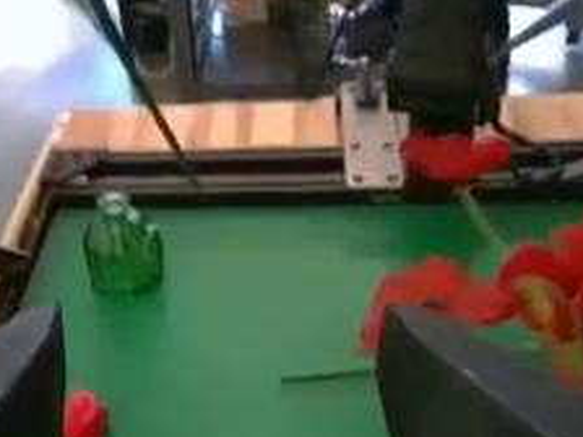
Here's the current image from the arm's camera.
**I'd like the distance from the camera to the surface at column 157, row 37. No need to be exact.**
About 2.7 meters.

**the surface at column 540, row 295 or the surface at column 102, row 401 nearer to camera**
The surface at column 540, row 295.

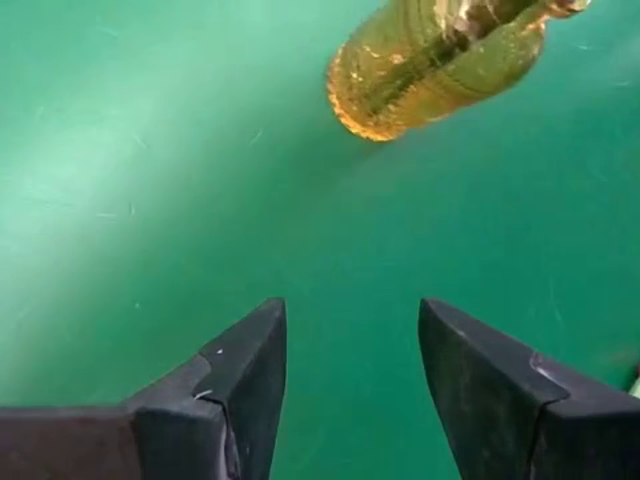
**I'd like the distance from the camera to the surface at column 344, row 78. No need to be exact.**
About 0.2 meters.

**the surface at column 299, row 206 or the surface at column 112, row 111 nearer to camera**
The surface at column 112, row 111.

